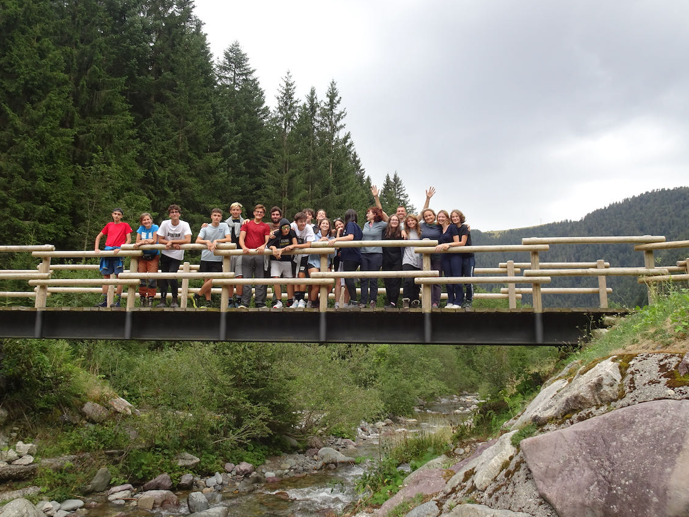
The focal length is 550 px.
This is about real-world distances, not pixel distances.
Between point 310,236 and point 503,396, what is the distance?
15.6 feet

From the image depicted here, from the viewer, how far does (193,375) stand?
16.8 m

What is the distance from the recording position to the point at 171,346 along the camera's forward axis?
21602 millimetres

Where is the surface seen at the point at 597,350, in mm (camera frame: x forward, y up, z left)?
(7153, -1170, -3219)

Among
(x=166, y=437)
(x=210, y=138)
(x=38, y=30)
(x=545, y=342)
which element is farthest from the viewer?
(x=210, y=138)

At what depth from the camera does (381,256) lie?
10004 mm

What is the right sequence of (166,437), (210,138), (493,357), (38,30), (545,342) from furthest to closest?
1. (210,138)
2. (493,357)
3. (38,30)
4. (166,437)
5. (545,342)

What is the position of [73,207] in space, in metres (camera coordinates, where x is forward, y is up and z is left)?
(24.21, 2.27, 11.99)

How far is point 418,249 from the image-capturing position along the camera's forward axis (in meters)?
9.19

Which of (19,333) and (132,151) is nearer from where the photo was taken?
(19,333)

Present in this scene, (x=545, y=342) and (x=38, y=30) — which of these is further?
(x=38, y=30)

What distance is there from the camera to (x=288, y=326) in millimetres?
9953

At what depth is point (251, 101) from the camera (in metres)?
45.9

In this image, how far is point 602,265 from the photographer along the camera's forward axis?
994cm

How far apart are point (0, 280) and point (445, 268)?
1708 centimetres

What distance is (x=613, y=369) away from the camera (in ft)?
19.5

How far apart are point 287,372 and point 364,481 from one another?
26.5ft

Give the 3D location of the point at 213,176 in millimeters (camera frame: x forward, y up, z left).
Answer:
(33942, 5052, 8069)

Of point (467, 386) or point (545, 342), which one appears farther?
point (467, 386)

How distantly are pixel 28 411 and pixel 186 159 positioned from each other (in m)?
21.6

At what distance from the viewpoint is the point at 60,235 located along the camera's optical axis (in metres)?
22.9

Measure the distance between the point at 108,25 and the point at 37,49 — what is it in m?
9.46

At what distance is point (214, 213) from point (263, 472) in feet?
30.1
